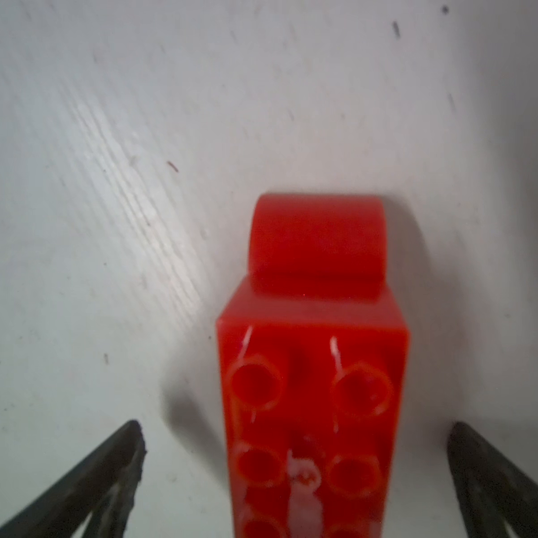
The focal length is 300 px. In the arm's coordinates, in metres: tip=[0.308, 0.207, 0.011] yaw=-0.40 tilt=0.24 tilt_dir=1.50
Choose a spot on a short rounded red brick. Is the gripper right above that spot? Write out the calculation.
Short rounded red brick: pixel (318, 243)
Where the gripper would land: (289, 439)
Gap right in the picture ≈ 0.007 m
Gap up in the picture ≈ 0.060 m
Picture right, in the arm's axes = (cos(yaw), sin(yaw)) = (cos(-0.40), sin(-0.40)) = (0.921, -0.389)
Picture up, in the arm's axes = (-sin(yaw), cos(yaw)) = (0.389, 0.921)
Move = gap right × picture right + gap up × picture up = 0.007 × (0.921, -0.389) + 0.060 × (0.389, 0.921) = (0.030, 0.053) m
Goal = tip + move = (0.308, 0.207) + (0.030, 0.053) = (0.338, 0.260) m
Length of the move = √(0.030² + 0.053²) = 0.061 m
Lined up (within 0.02 m)? 0.061 ≥ 0.02, so no
